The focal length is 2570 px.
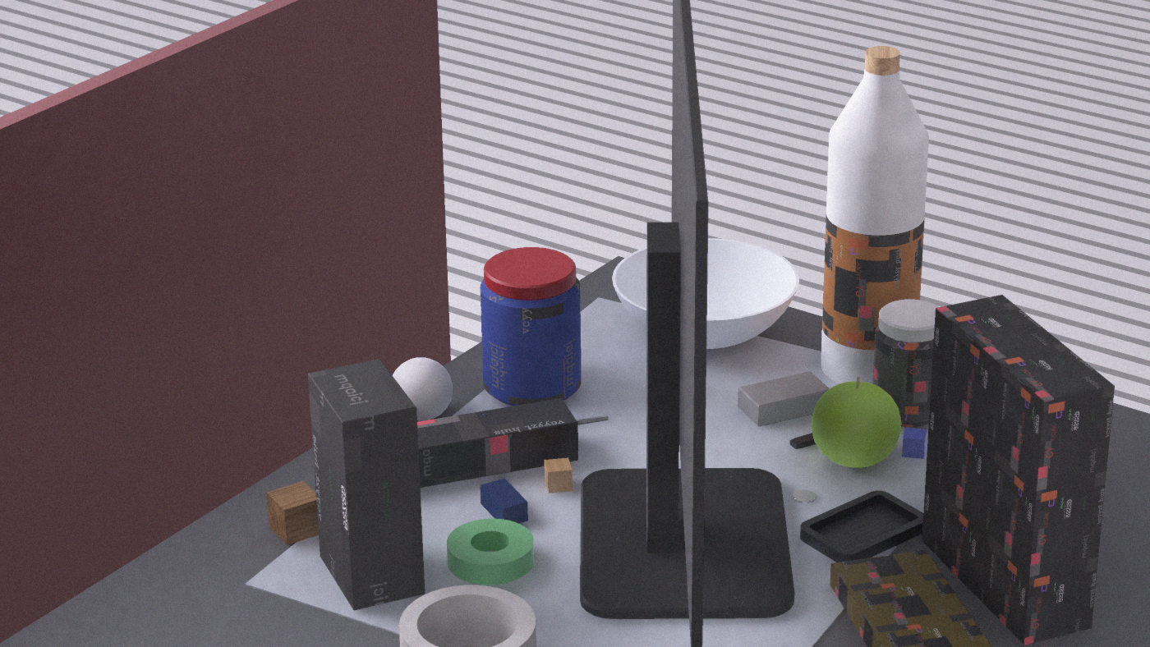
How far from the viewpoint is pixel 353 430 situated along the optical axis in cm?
196.0

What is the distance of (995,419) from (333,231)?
865 millimetres

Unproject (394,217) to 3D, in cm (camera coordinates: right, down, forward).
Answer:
(-18.7, -11.0, 267.2)

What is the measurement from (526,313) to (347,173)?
39.2 centimetres

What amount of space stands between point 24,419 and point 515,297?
0.453 m

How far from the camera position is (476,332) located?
4107 mm

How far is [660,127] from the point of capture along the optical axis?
4.849m

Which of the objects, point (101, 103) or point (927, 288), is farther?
point (927, 288)

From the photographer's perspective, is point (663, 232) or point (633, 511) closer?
point (663, 232)

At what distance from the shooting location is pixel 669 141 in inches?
188.55

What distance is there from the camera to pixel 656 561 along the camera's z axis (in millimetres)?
2073

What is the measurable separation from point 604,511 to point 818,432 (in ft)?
0.664

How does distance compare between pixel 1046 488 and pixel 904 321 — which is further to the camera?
pixel 904 321

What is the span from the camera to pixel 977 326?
198.7 cm

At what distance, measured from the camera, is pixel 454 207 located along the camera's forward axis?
4.538 metres

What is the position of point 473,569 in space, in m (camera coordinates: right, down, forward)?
(-0.081, 0.197, 2.059)

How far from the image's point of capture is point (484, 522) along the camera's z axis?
83.13 inches
